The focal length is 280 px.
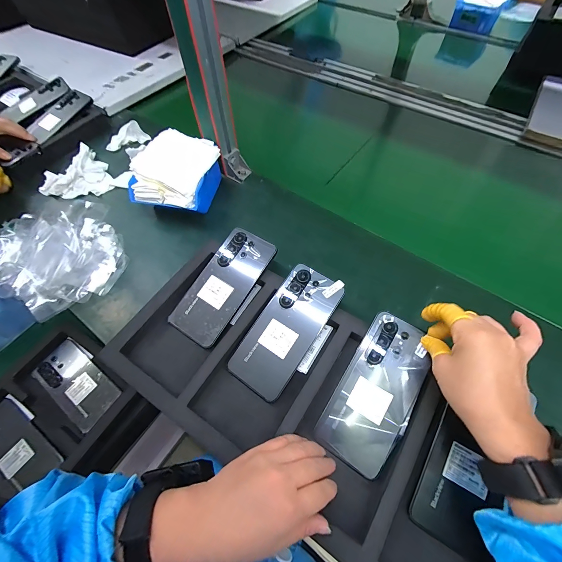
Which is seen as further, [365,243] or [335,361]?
[365,243]

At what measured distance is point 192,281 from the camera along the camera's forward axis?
1.307 feet

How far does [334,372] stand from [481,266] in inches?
100.61

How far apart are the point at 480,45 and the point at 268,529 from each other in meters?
1.387

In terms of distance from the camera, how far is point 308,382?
1.062 ft

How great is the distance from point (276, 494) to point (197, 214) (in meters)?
0.425

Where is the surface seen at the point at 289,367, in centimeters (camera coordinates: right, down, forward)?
(1.1, 10.5, 33.8)

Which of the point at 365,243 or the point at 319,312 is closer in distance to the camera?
the point at 319,312

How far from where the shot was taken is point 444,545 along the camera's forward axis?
0.868 feet

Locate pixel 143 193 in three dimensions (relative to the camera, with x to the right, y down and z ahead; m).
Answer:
(-0.226, -0.144, 0.456)

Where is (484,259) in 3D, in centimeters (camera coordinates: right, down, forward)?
(168.3, -17.7, 229.2)

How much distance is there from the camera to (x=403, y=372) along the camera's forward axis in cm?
31.7

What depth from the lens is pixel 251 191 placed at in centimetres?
53.2

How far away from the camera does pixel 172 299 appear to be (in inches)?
15.24

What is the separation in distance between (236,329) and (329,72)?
0.792 meters

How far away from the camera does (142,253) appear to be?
1.524 feet

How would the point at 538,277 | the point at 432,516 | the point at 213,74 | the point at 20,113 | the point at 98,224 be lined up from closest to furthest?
the point at 432,516 < the point at 213,74 < the point at 98,224 < the point at 20,113 < the point at 538,277

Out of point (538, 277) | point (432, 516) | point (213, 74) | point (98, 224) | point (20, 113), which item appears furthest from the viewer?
point (538, 277)

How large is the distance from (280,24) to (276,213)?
93.2 cm

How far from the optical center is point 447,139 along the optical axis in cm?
219.1

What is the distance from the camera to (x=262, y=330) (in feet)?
1.173

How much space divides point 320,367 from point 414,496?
0.494 ft

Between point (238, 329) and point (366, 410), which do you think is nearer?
point (366, 410)
